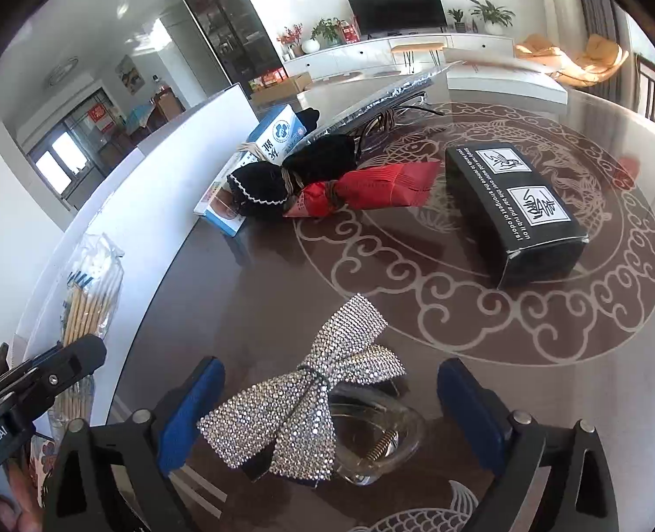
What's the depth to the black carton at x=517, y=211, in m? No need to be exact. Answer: 0.11 meters
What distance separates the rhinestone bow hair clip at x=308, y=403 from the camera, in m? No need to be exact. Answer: 0.08 meters
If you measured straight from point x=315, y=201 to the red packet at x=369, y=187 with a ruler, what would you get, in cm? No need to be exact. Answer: 5 centimeters
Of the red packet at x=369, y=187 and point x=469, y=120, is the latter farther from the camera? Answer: Yes
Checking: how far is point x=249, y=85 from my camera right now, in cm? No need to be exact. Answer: 272 centimeters
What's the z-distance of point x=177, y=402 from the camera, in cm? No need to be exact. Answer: 7 centimeters
